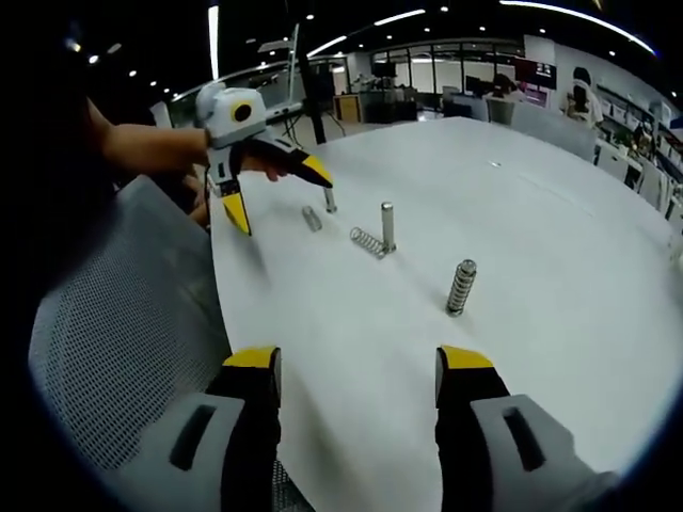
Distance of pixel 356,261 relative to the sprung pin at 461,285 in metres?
0.120

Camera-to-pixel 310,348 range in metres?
0.176

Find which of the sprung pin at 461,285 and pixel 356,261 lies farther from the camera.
pixel 356,261

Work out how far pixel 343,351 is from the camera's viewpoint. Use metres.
0.170

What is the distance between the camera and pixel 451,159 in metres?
0.454

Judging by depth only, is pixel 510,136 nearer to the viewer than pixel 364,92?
Yes

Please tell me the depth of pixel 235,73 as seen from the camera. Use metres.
3.568

